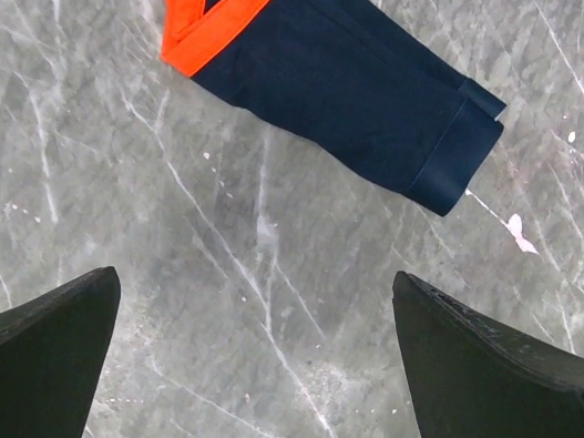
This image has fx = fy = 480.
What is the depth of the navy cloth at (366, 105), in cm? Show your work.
Physical size ≈ 16.8 cm
Edges: (255, 18), (466, 184)
Apparent size = √((466 - 255)² + (184 - 18)²) = 268 px
Distance from the camera = focal length · physical size / apparent size = 480 · 16.8 / 268 = 30.1 cm
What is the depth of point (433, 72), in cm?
30.4
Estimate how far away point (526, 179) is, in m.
0.339
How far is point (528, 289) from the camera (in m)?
0.336
